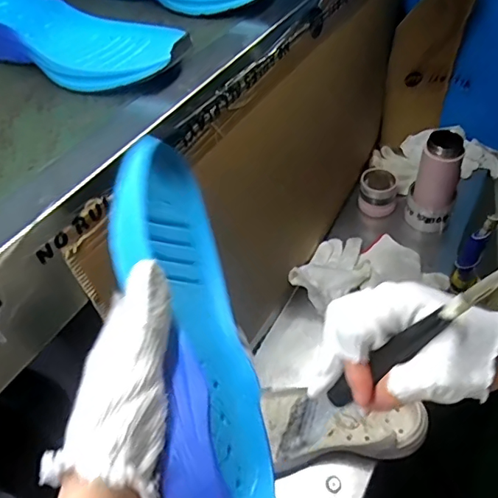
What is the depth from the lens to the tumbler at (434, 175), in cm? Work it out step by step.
Edges: (452, 130), (420, 232)
Real size parallel to the image plane ≈ 17.7 cm
Apparent size = √((452 - 420)² + (232 - 130)²) = 107 px
Focal length ≈ 490 px
Depth = focal length × real size / apparent size = 490 × 17.7 / 107 = 81.1 cm
